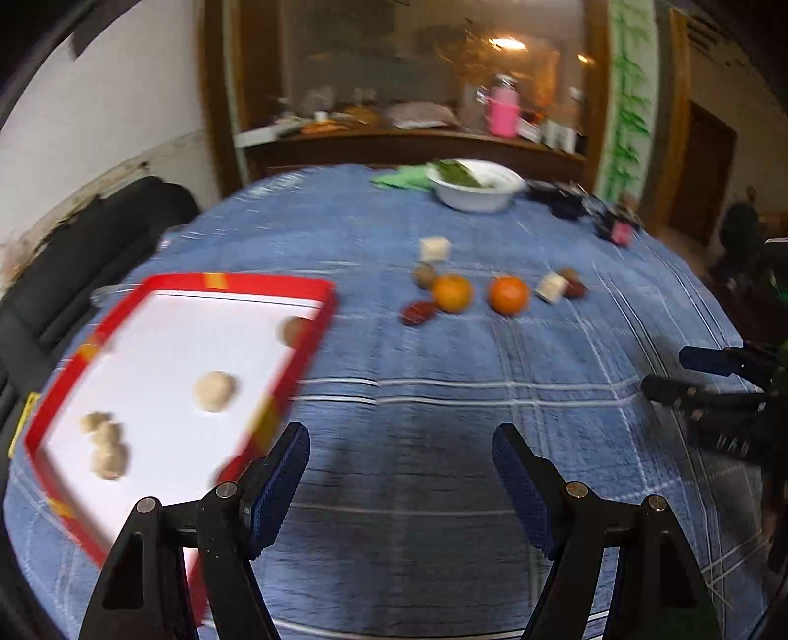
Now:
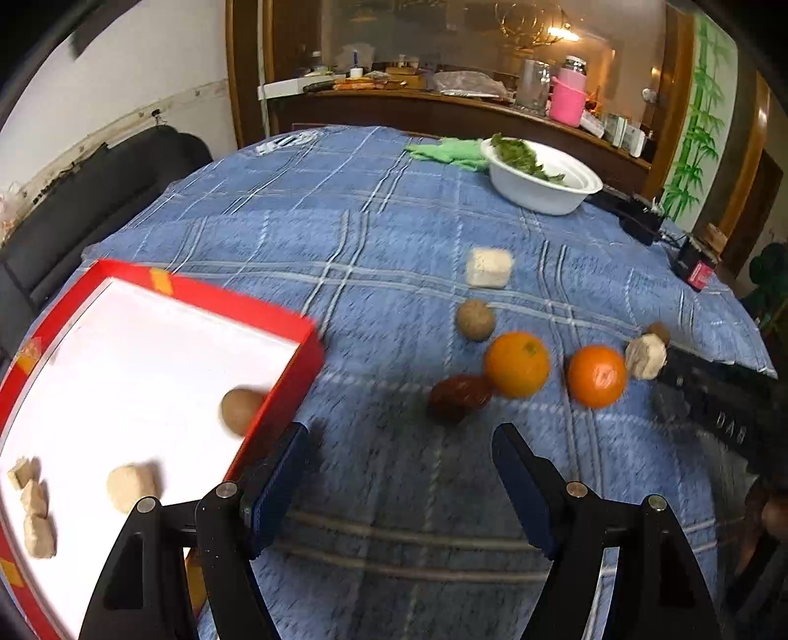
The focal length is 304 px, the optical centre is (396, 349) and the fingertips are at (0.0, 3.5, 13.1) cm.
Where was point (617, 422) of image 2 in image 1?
[533, 323]
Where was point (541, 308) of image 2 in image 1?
[472, 269]
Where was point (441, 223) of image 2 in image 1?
[399, 228]
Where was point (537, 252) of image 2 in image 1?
[472, 238]
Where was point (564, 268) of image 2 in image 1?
[493, 245]
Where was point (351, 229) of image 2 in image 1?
[339, 239]
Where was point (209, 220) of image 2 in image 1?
[235, 245]
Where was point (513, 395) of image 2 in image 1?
[451, 309]
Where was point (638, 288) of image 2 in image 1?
[556, 250]
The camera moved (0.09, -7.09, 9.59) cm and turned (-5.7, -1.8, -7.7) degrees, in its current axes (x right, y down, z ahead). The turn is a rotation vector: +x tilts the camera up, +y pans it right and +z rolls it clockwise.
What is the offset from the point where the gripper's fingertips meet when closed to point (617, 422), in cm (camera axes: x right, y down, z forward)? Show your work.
Same point in image 1: (533, 323)
Lens distortion: too large to triangulate
Estimated depth ≈ 13.6 cm
Right of the camera ≈ 12.7 cm
Down from the camera ≈ 4.1 cm
From the fingertips = (right, down, depth) - fingertips = (12.7, 4.1, 13.6) - (0.0, 3.5, 13.1) = (12.7, 0.6, 0.5) cm
If I closed now, would that point be between the fingertips? no
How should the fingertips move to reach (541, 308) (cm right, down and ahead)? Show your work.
Same point in image 1: (472, 269)
Lens distortion: small
With the camera's turn undone = (472, 269) rotated by (5.7, 1.8, 7.7) degrees = (497, 247)
Shift in y = 247 - 308 = -61 px
Pixels from centre = 247 - 349 = -102 px
Depth = (focal length · move down - pixels from centre · move ahead) / shift = (304 · (-7.09) - (-102) · 9.59) / (-61) = (-2155.36 - (-978.18)) / (-61) = -1177.18 / (-61) = 19.3 cm
Right of the camera ≈ 10.1 cm
Down from the camera ≈ -2.9 cm
From the fingertips = (right, down, depth) - fingertips = (10.1, -2.9, 19.3) - (0.0, 3.5, 13.1) = (10.1, -6.4, 6.2) cm
If I closed now, would that point be between the fingertips? no
